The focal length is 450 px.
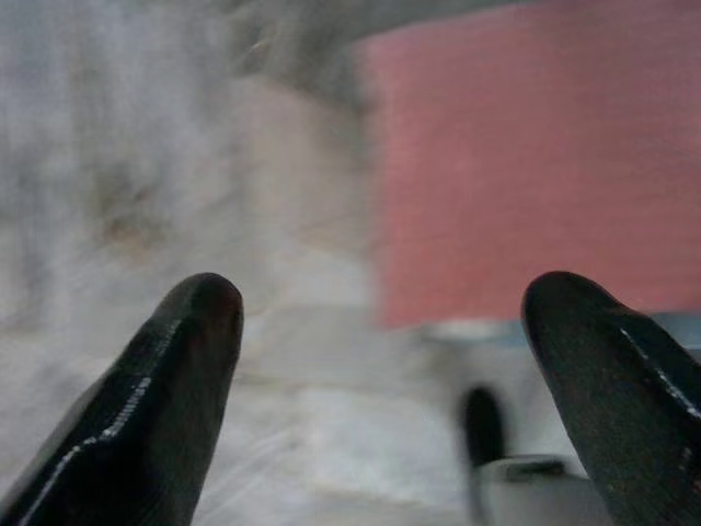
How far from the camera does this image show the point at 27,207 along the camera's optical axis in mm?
834

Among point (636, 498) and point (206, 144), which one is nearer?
point (636, 498)

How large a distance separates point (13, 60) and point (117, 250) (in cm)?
46.3

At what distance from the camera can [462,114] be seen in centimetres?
29.8

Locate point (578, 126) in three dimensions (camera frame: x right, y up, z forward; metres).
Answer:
(0.141, 0.088, 0.277)

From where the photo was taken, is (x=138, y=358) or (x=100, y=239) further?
(x=100, y=239)

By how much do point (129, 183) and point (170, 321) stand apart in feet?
2.744

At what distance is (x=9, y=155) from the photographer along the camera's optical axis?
853 millimetres

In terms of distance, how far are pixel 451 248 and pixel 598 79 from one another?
0.461ft

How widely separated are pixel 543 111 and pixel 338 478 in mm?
593

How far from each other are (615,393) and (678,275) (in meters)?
0.248

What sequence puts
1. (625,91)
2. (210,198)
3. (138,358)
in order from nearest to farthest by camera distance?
(138,358), (625,91), (210,198)

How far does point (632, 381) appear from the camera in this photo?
0.066 m

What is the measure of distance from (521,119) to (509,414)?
1.599 feet

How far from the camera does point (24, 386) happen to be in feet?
2.664

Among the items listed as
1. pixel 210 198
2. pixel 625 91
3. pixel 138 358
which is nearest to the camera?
pixel 138 358

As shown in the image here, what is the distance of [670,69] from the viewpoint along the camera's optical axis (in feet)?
0.887

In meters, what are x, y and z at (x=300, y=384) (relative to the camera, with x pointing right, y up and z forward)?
(-0.084, -0.185, 0.691)

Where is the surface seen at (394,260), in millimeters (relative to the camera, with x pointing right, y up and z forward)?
(29, 4, 320)

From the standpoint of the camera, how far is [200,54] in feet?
2.696

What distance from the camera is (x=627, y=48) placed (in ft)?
0.908

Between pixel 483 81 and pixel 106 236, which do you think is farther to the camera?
pixel 106 236

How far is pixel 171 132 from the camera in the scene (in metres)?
0.809
